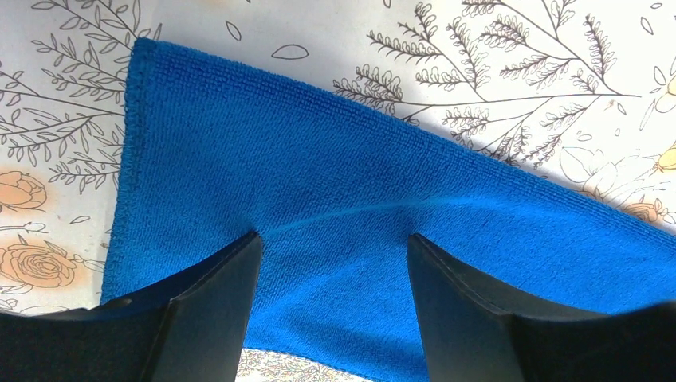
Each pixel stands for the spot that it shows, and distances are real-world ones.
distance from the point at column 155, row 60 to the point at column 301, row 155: 5 centimetres
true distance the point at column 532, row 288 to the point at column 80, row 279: 23 centimetres
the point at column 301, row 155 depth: 13 centimetres
